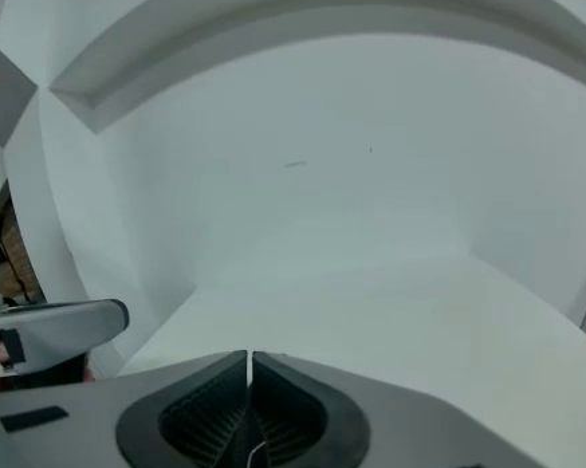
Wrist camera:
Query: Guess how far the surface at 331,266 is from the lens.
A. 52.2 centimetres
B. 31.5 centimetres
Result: A.
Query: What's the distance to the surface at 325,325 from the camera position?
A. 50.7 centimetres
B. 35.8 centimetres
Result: B.
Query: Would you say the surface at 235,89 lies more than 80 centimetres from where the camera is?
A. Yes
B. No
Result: B.
